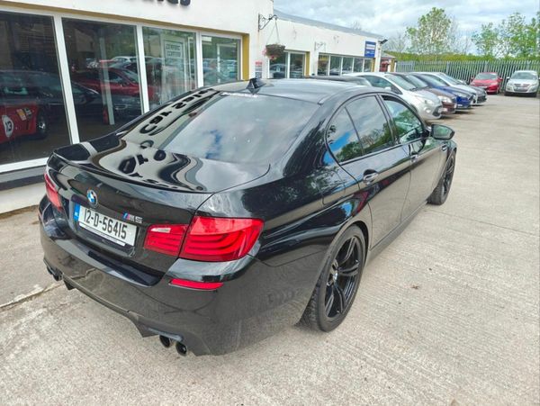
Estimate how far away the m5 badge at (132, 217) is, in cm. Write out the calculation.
Opposite edges: (122, 215), (142, 221)
Physical size ~ 9.5 cm
Apparent size = sqrt((142 - 122)**2 + (221 - 215)**2) = 21 px
Focal length ~ 370 px
Distance = focal length * physical size / apparent size = 370 * 9.5 / 21 = 167.4 cm
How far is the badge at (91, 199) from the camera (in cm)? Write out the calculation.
Opposite edges: (89, 189), (93, 207)
Physical size ~ 8.9 cm
Apparent size = sqrt((93 - 89)**2 + (207 - 189)**2) = 18 px
Distance = focal length * physical size / apparent size = 370 * 8.9 / 18 = 182.9 cm
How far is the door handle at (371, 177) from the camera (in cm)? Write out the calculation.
Opposite edges: (363, 177), (378, 177)
Physical size ~ 9.4 cm
Apparent size = 378 - 363 = 15 px
Distance = focal length * physical size / apparent size = 370 * 9.4 / 15 = 231.9 cm
